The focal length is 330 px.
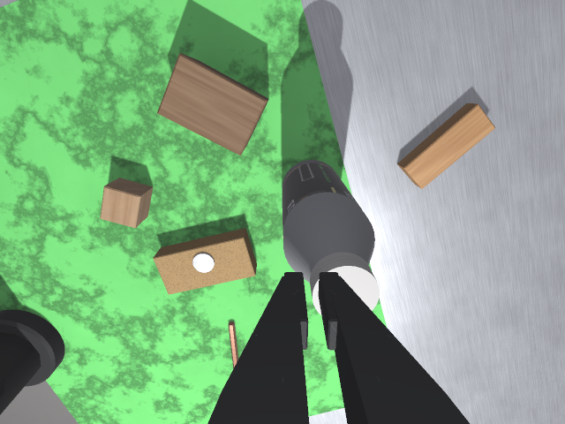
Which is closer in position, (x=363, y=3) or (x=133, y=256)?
(x=363, y=3)

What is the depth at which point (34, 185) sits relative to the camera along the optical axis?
1.000ft

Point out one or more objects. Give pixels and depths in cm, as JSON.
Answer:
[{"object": "block", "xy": [212, 104], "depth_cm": 22.8}, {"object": "bottle", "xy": [327, 230], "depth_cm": 17.0}, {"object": "coin", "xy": [203, 262], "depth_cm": 30.5}, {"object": "box", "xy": [223, 253], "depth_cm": 30.4}]

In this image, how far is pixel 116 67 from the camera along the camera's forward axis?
0.271 m

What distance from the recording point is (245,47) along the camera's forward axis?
0.267 m

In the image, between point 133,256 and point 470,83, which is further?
point 133,256

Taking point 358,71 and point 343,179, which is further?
point 343,179

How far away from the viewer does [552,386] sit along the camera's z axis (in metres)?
0.396

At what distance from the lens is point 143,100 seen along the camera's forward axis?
0.918ft

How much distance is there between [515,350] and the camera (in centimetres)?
37.7

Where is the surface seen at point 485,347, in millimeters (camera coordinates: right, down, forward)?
(232, 155, 375)

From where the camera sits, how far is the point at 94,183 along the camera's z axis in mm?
304

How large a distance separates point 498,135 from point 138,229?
0.345 meters

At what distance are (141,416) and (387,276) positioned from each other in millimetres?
345

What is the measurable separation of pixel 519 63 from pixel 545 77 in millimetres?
27

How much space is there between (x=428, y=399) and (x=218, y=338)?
13.21 inches

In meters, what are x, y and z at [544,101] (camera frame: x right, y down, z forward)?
(0.226, -0.096, 0.284)

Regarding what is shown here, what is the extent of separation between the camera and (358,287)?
14.5 cm
